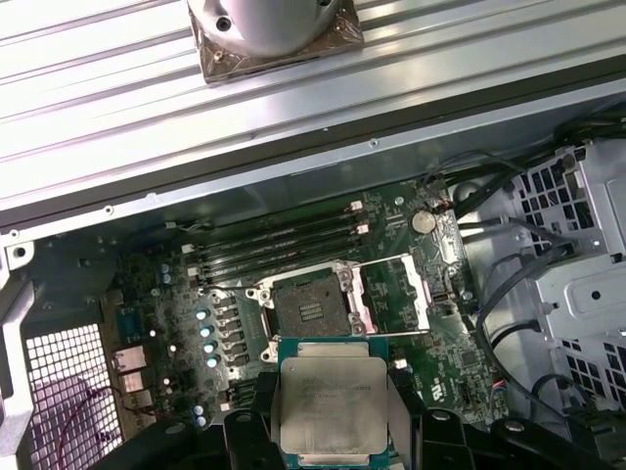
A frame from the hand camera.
[INFO] the spot at (77,370) camera depth (centimetres): 26.6
[INFO] 3D distance between the spot at (460,70) and the spot at (152,126) (centimetres): 30.0
[INFO] camera range to the spot at (460,70) (centimetres): 36.7
[INFO] distance camera to the spot at (22,193) (centimetres): 36.4
